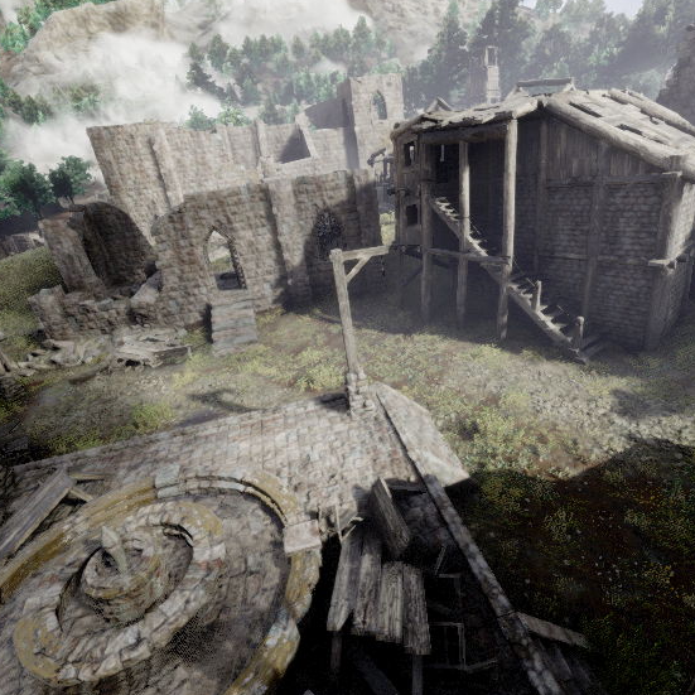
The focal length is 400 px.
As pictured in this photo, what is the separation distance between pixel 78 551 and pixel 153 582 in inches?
71.6

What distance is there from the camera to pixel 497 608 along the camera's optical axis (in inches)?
249

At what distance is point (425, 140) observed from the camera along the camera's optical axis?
18389mm

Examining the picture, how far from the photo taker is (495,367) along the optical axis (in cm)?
1635

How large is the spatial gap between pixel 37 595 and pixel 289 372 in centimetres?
1208

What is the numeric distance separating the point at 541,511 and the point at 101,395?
18813 mm

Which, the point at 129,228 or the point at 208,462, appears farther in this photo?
the point at 129,228

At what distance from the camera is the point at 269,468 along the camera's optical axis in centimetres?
1046

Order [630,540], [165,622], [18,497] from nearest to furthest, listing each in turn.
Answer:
[165,622] → [630,540] → [18,497]

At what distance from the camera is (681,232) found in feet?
47.5

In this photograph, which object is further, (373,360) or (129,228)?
(129,228)

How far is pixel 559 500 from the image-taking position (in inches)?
392

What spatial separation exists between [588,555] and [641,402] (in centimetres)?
689

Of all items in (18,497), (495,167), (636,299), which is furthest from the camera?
(495,167)

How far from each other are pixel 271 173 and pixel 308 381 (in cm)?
3106

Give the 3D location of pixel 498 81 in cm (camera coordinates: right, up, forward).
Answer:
(2394, 4181, 6328)

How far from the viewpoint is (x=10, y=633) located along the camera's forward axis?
6865 mm

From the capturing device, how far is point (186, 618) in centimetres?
604

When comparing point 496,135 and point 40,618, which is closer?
point 40,618

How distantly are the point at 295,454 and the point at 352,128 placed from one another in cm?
4501

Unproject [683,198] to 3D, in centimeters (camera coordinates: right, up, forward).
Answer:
(1194, 528, 1387)

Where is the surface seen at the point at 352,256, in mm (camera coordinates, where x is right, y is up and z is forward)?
(154, 2354, 10566)

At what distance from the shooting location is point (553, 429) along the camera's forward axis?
40.8 ft
